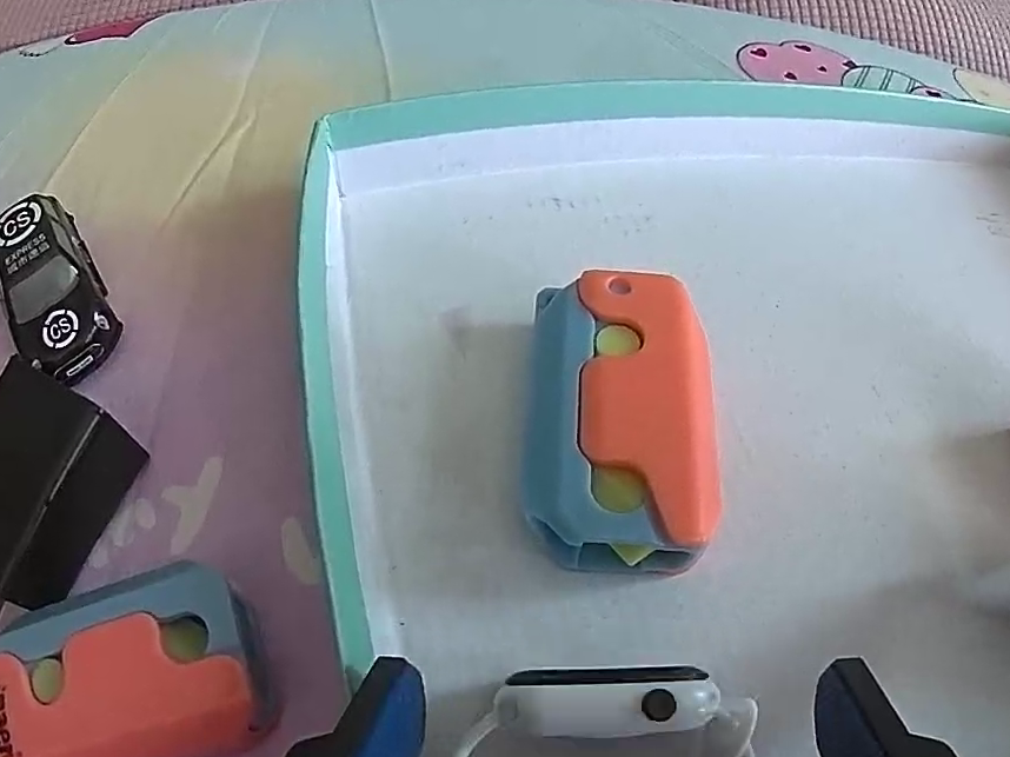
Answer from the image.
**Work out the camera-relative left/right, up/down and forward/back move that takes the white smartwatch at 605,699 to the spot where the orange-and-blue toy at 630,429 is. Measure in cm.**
Right 0.5 cm; up 4.7 cm; forward 3.6 cm

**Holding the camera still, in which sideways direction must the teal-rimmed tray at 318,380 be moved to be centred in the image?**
Right

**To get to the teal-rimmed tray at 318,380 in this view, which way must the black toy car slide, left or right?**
Right

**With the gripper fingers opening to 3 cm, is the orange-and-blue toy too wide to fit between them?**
Yes

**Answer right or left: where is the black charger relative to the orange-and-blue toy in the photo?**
Left

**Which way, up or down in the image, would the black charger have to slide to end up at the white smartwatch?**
Down

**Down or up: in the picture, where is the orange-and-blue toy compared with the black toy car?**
Down

